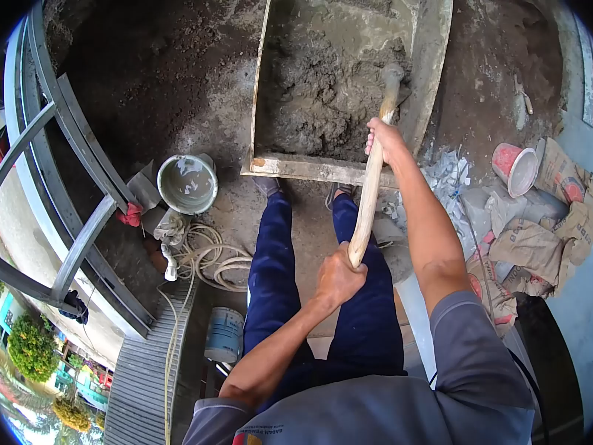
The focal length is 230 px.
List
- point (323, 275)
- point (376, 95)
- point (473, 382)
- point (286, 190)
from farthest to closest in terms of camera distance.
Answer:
point (286, 190), point (376, 95), point (323, 275), point (473, 382)

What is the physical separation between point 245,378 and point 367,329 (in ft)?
0.98

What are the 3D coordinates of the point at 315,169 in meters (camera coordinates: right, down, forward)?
(0.051, -0.145, 0.610)

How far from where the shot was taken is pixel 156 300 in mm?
1087

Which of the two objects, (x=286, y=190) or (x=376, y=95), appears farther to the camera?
(x=286, y=190)

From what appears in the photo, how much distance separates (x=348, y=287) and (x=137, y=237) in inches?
44.13

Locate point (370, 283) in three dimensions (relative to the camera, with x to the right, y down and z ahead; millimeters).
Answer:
(190, 156, 547)

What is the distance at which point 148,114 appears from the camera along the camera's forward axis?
0.68m

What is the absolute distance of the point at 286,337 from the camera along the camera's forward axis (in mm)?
356

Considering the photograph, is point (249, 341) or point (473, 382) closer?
point (473, 382)

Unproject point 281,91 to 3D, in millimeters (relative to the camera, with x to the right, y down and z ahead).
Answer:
(-44, -386, 591)

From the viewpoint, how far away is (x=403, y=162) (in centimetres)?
41.0

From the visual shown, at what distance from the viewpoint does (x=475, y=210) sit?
0.81 metres

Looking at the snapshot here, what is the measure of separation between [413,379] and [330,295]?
0.20 meters

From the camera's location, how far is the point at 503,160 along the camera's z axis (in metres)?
0.73

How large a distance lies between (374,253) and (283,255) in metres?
0.27

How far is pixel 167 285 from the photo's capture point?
116.9 cm

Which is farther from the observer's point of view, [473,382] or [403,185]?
[403,185]

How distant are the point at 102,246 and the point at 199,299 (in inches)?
26.10

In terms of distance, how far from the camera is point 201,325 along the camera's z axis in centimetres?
114.1

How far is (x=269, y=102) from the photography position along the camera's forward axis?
0.61m

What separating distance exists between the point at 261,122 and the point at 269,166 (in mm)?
171

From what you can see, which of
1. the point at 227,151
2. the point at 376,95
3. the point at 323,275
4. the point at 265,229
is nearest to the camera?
the point at 323,275
